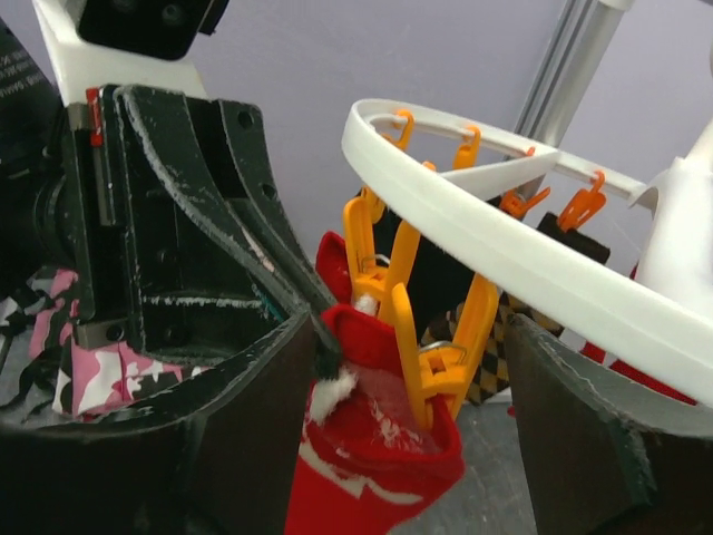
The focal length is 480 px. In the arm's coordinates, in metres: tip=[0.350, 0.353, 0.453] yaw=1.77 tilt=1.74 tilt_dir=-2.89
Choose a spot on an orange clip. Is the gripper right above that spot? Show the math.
Orange clip: pixel (588, 200)
Where the gripper would land: (404, 334)
Offset right in the image: about 0.162 m
Offset up in the image: about 0.227 m
Image right, in the arm's axes = (cos(yaw), sin(yaw)) = (cos(1.77), sin(1.77)) = (-0.198, 0.980)
Image up, in the arm's axes = (-sin(yaw), cos(yaw)) = (-0.980, -0.198)
Move = offset right * image right + offset up * image up = 0.162 * (-0.198, 0.980) + 0.227 * (-0.980, -0.198) = (-0.255, 0.114) m
Goal = tip + move = (0.350, 0.353) + (-0.255, 0.114) = (0.095, 0.467) m
Distance to move = sqrt((-0.255)^2 + 0.114^2) = 0.279 m
Lined up (within 0.02 m)? 0.279 >= 0.02, so no
